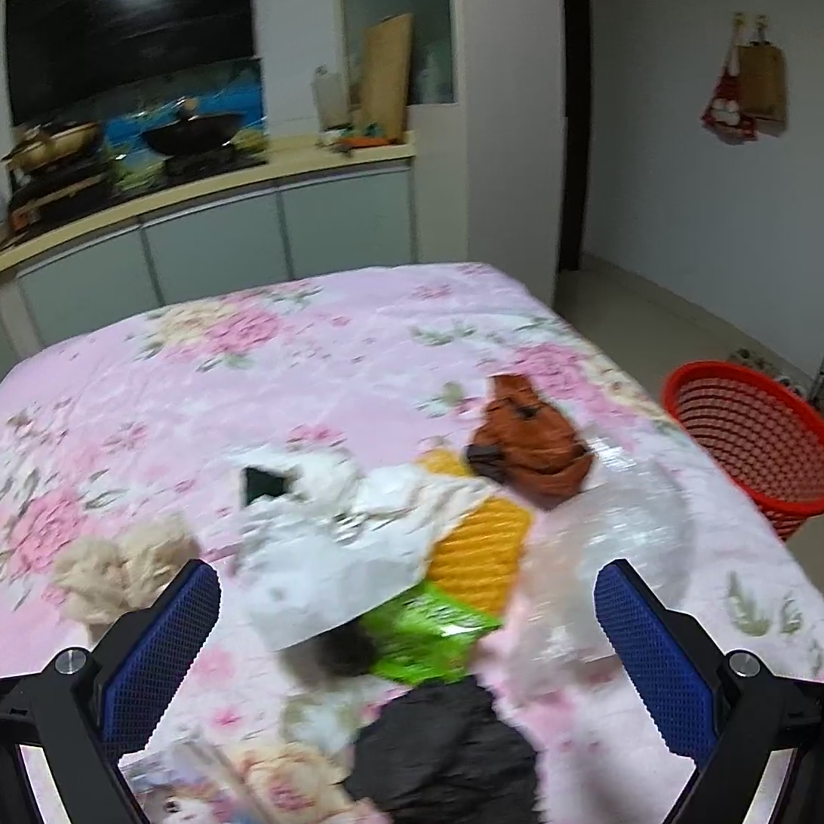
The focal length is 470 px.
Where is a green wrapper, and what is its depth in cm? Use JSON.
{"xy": [424, 627], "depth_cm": 18.0}
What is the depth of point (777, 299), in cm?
143.7
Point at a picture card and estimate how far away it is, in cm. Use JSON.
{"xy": [201, 808], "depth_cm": 13.2}
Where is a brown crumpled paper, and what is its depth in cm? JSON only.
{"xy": [530, 446], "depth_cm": 24.9}
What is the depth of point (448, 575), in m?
0.20
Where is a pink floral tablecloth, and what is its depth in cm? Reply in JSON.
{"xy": [194, 404], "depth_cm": 35.9}
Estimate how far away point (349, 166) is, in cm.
108.7
